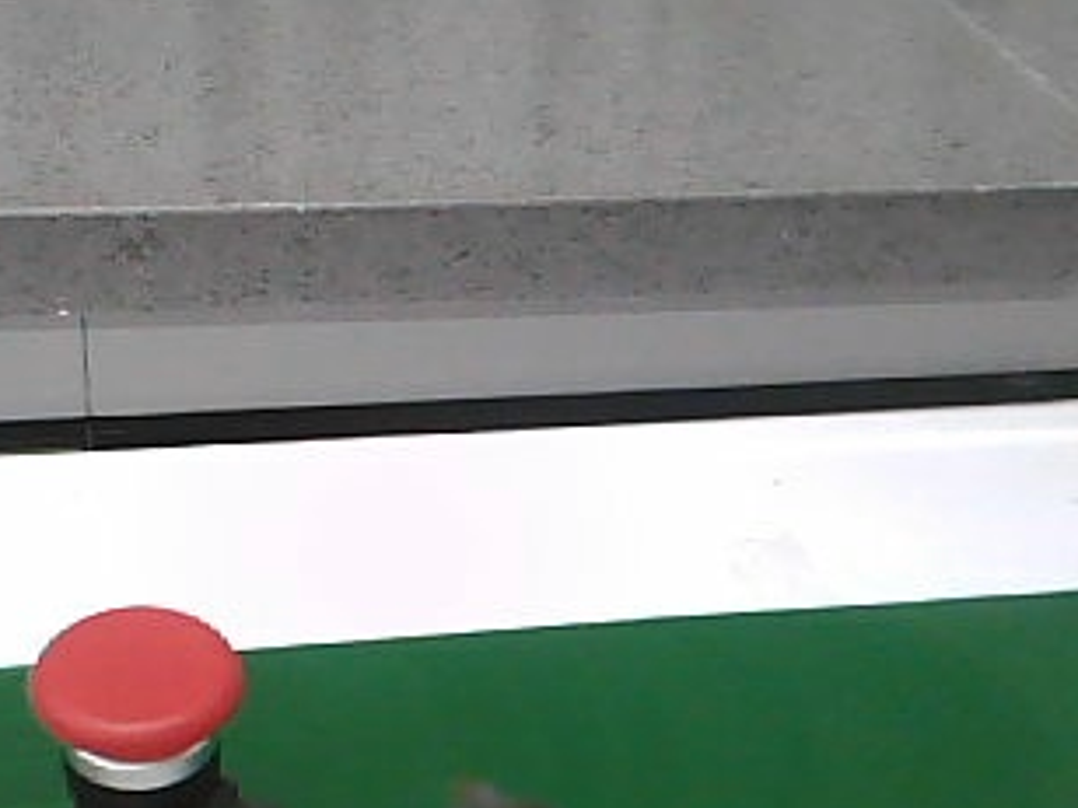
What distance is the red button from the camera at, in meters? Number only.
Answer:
0.329
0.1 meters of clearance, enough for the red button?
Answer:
yes
